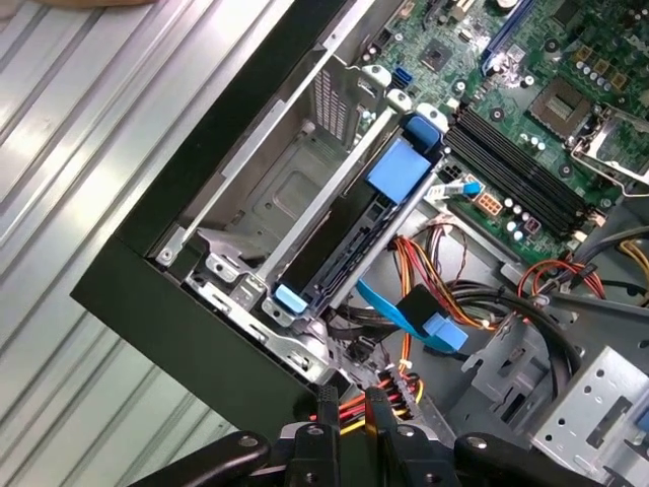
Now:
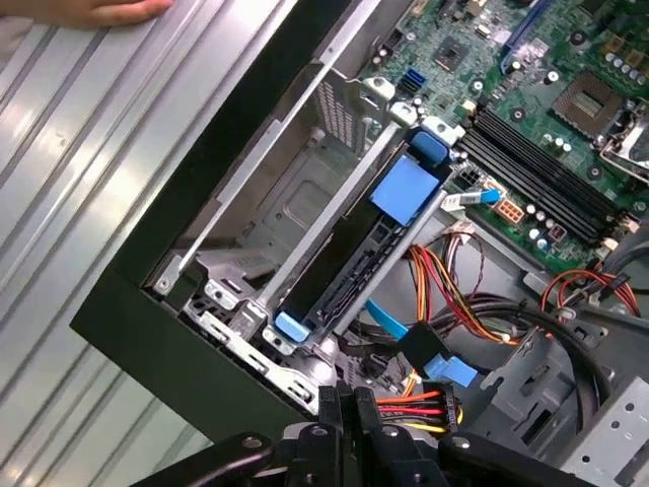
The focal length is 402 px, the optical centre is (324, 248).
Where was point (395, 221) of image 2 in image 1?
[390, 200]
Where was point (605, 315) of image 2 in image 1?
[576, 300]
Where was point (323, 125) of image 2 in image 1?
[315, 117]
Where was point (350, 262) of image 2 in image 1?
[346, 238]
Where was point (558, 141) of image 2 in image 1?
[533, 140]
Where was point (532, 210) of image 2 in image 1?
[510, 204]
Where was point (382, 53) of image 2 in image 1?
[372, 51]
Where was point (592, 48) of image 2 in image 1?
[564, 56]
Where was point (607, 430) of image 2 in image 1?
[581, 395]
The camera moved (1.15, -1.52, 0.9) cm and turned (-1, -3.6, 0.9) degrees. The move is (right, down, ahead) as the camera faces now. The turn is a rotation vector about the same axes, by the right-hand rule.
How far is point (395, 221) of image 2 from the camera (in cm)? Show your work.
Same point in image 1: (390, 200)
Lens distortion: small
Without the rotation = (390, 200) rotated by (1, 3.6, -0.9) degrees = (416, 191)
Shift in y = 191 − 221 = -30 px
Pixels from centre = 191 − 248 = -57 px
Depth = (focal length × move down − pixels from centre × move ahead) / shift = (402 × (-1.52) − (-57) × 0.9) / (-30) = (-611.04 − (-51.3)) / (-30) = -559.74 / (-30) = 18.7 cm
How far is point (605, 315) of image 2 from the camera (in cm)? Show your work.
Same point in image 1: (576, 300)
Lens distortion: small
Without the rotation = (576, 300) rotated by (1, 3.6, -0.9) degrees = (613, 291)
Shift in y = 291 − 315 = -24 px
Pixels from centre = 291 − 248 = 43 px
Depth = (focal length × move down − pixels from centre × move ahead) / shift = (402 × (-1.52) − 43 × 0.9) / (-24) = (-611.04 − 38.7) / (-24) = -649.74 / (-24) = 27.1 cm
